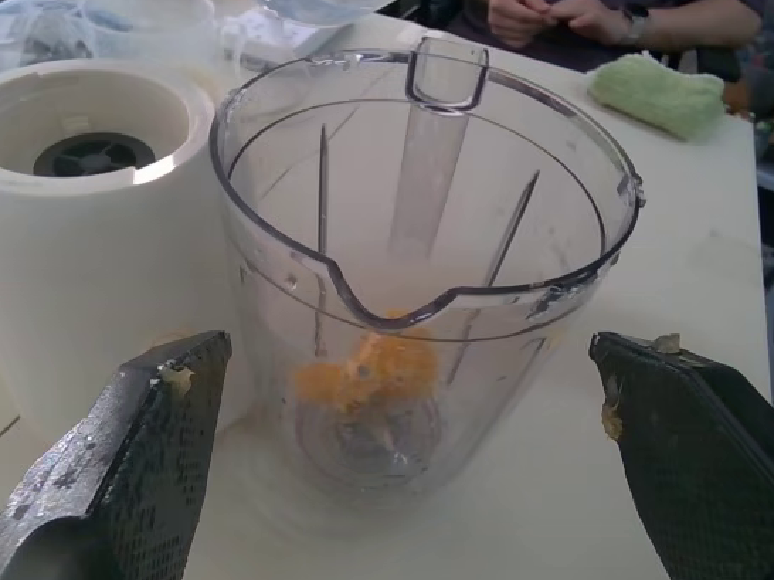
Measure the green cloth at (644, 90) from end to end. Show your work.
Physical span ≈ 13.7 cm
Endpoints: (591, 74), (720, 114)
Apparent span = √((720 - 591)² + (114 - 74)²) = 135 px
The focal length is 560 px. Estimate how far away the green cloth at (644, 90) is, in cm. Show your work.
Distance = focal length · physical span / apparent span = 560 · 13.7 / 135 = 56.8 cm
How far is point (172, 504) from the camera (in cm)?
7.0
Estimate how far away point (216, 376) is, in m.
0.09
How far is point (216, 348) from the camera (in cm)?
9.2
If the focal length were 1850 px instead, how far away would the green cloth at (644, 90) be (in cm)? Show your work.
Distance = focal length · physical span / apparent span = 1850 · 13.7 / 135 = 187.7 cm
